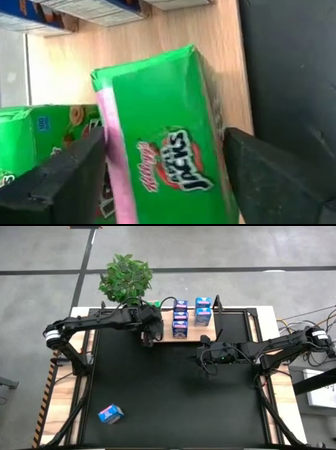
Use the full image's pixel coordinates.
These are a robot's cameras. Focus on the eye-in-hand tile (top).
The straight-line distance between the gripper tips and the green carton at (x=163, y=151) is 1.2 centimetres.
